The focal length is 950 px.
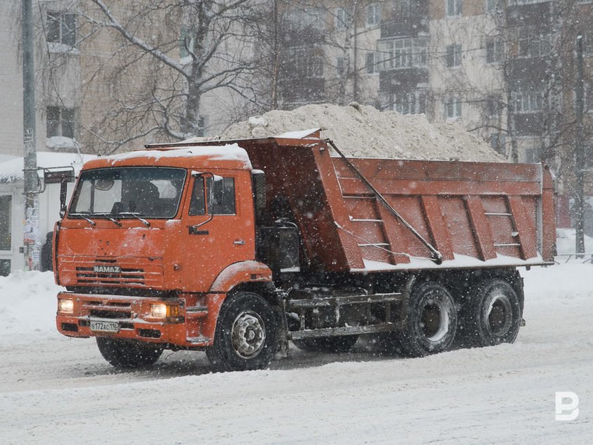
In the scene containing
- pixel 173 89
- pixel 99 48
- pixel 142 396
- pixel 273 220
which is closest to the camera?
pixel 142 396

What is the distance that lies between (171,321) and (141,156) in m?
1.96

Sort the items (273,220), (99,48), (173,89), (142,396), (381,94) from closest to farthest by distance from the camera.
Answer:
(142,396), (273,220), (173,89), (99,48), (381,94)

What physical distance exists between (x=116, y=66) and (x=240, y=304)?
14255 millimetres

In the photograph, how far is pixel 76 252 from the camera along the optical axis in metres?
10.7

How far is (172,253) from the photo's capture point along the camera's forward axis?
10.0 metres

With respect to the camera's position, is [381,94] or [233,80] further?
[381,94]

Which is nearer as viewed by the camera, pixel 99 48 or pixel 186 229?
pixel 186 229

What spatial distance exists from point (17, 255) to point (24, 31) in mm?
9718

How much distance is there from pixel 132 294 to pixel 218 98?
18201 millimetres

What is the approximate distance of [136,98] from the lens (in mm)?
24026

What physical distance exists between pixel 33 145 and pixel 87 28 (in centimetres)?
1043

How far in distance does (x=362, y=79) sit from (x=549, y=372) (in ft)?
77.7

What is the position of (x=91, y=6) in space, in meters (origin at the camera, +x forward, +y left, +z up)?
(27.84, 6.00, 6.35)

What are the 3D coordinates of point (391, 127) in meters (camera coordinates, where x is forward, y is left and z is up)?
(14.74, -1.46, 1.47)

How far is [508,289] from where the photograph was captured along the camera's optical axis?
46.1 feet

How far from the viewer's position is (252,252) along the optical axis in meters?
10.9

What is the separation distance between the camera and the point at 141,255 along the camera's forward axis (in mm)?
10119

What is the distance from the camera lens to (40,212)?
80.8 feet

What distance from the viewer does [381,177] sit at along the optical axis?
479 inches

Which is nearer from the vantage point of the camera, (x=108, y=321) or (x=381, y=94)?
(x=108, y=321)

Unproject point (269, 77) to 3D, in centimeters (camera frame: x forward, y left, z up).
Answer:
(2466, 71, 375)

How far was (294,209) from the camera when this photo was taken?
1159cm
